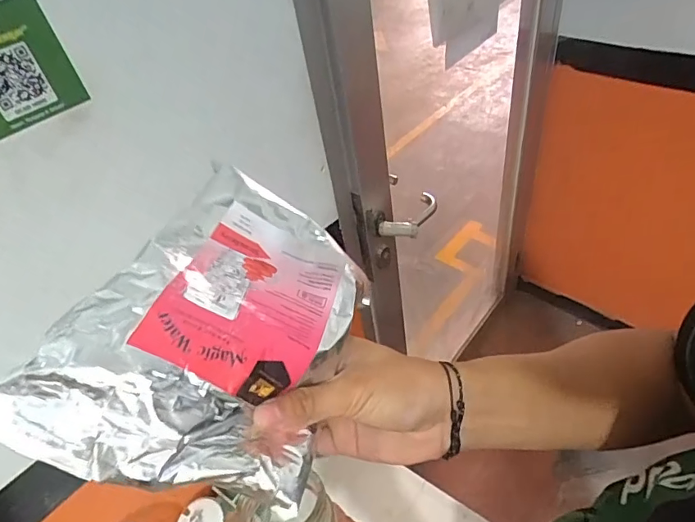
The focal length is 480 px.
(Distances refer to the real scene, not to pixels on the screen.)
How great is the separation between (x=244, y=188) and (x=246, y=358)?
156 millimetres

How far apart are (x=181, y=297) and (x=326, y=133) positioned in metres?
0.50

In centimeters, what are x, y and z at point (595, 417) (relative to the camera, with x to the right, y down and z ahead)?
(19.7, 12.4, 37.1)

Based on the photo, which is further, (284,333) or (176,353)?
(284,333)

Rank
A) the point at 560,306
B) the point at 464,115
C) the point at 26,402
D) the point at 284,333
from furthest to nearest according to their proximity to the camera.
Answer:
the point at 464,115 > the point at 560,306 > the point at 284,333 > the point at 26,402

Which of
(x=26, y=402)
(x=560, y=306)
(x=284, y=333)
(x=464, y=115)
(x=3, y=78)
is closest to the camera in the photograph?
(x=26, y=402)

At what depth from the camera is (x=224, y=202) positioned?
379 mm

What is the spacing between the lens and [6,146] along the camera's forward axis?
44.3cm

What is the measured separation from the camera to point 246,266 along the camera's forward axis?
0.36 meters

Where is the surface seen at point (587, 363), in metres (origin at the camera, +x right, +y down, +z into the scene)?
(0.209, 0.089, 0.405)

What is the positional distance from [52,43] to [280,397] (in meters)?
0.38

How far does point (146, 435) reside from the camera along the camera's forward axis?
0.899ft

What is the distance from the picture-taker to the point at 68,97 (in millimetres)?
463

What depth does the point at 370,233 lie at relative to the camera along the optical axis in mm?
927

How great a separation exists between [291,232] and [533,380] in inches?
8.84

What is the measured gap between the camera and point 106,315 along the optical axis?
291 millimetres

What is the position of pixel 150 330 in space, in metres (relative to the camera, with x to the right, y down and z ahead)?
(-0.115, 0.040, 0.288)

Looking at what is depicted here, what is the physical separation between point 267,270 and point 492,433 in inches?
8.08

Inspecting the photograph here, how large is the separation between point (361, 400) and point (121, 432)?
0.14 meters

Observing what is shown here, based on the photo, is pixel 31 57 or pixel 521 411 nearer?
pixel 521 411

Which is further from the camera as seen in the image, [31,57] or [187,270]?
[31,57]

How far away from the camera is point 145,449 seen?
27.3 centimetres

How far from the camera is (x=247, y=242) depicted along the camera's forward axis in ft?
1.23
